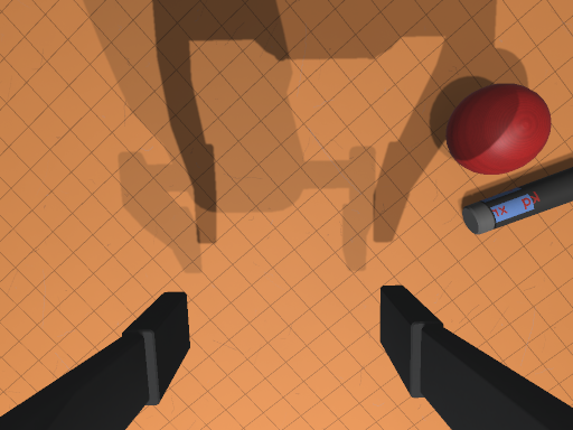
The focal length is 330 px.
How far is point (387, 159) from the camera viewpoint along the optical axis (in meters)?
0.183

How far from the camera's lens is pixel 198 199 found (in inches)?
7.44

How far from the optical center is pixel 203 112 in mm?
182

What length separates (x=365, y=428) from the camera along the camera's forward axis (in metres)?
0.208

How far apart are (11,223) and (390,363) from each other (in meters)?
0.242

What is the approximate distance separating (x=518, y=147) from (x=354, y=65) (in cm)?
8.9

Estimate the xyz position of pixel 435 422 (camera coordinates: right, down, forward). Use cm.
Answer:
(9.4, 13.1, 20.6)

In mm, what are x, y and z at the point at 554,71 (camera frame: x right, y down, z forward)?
(143, -77, 174)

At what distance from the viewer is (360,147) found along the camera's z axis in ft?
0.599

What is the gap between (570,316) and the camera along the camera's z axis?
7.63 inches

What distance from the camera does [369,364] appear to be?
0.201 meters

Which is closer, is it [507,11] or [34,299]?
[507,11]

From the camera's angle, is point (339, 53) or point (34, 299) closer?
point (339, 53)

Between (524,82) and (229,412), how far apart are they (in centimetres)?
25.8

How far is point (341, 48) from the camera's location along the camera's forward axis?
0.175 m

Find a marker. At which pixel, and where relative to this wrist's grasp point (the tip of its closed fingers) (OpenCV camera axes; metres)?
(519, 203), offset (0.121, -0.051, 0.027)

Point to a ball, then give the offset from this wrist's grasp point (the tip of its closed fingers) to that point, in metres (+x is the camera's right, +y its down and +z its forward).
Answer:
(498, 129), offset (0.092, -0.081, -0.001)

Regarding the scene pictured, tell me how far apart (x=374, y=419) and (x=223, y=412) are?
3.78 inches
